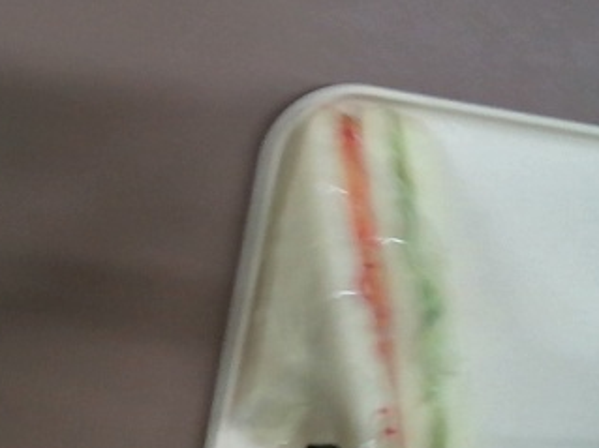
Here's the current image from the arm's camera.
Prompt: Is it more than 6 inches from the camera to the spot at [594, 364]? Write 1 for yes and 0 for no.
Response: 1

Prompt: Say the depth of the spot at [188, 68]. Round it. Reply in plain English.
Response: Seen from the camera, the spot at [188, 68] lies at a depth of 12 inches.

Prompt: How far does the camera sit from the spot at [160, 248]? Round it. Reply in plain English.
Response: The spot at [160, 248] sits 12 inches from the camera.

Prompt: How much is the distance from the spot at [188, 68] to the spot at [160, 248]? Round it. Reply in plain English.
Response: Straight-line distance, the spot at [188, 68] to the spot at [160, 248]: 3 inches.

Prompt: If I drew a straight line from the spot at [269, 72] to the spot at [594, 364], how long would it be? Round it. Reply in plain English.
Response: distance from the spot at [269, 72] to the spot at [594, 364] is roughly 7 inches

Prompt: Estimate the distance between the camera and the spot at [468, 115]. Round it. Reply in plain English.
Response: The camera's distance to the spot at [468, 115] comes out to 12 inches.

